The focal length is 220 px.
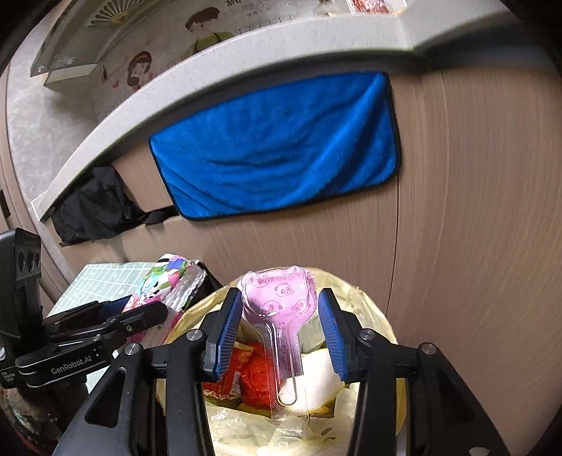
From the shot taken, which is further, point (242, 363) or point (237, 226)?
point (237, 226)

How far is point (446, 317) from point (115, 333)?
36.5 centimetres

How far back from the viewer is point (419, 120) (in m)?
0.206

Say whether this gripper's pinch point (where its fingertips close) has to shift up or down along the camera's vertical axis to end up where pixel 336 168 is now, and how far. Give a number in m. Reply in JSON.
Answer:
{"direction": "up", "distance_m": 0.126}

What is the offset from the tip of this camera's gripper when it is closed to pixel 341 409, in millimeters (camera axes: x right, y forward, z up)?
(53, 8, -112)

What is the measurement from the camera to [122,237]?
44.5cm

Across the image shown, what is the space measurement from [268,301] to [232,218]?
9.61 inches

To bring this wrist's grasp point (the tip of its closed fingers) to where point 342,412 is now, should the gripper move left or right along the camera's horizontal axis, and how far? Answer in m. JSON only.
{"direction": "right", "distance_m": 0.054}

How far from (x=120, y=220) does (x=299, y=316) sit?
46.8 centimetres

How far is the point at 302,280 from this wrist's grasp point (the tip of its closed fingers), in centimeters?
1.7

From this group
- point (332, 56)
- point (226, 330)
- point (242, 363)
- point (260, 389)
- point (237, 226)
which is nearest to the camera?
point (226, 330)

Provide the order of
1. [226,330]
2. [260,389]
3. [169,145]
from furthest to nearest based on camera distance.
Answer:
[169,145] > [260,389] > [226,330]

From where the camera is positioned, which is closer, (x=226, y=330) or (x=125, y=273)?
(x=226, y=330)

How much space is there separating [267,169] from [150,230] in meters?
0.299

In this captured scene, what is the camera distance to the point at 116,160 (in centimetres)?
32.1

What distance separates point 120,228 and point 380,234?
0.559 meters

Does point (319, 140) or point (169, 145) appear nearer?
point (319, 140)

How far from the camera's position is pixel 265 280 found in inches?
5.23

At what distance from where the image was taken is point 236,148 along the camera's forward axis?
27.3cm

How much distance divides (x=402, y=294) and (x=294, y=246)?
0.809 ft

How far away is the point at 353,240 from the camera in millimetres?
332

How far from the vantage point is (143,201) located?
14.41 inches

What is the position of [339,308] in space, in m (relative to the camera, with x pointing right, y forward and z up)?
(0.029, 0.099, -0.035)

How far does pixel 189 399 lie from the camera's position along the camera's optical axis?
4.6 cm

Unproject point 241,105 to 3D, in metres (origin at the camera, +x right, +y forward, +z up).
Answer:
(-0.050, 0.239, 0.172)

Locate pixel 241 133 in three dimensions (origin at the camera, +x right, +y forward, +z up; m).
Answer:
(-0.050, 0.260, 0.138)

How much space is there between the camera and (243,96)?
0.765ft
